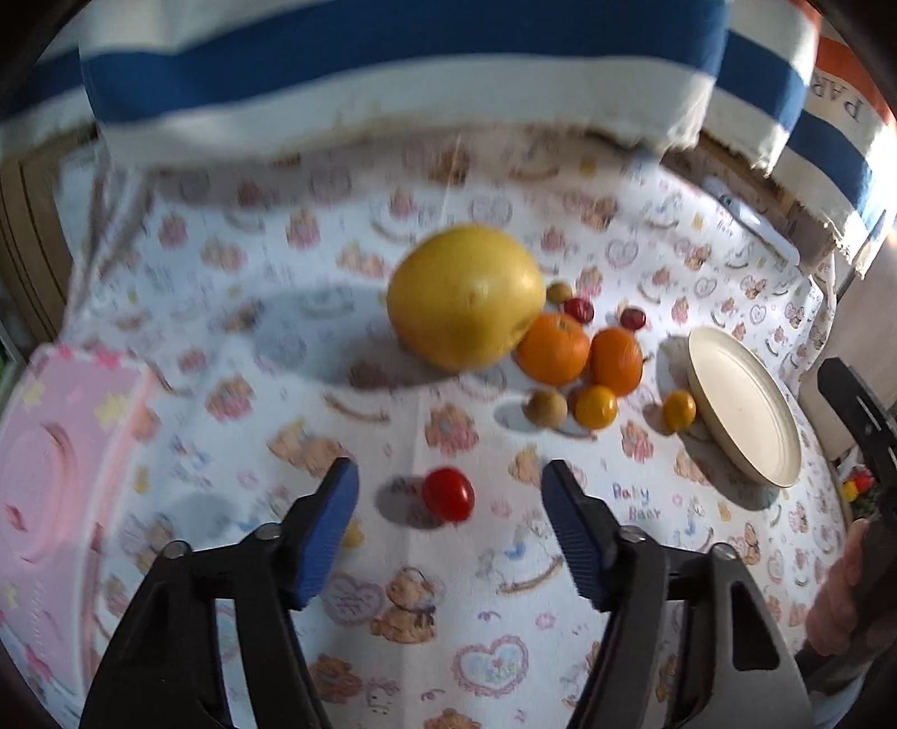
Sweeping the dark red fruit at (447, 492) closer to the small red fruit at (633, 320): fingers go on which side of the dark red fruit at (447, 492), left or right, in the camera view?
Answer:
left
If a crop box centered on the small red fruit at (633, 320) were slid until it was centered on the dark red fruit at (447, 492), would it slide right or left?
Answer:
left
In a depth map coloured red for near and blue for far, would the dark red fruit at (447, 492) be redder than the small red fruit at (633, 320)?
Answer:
yes
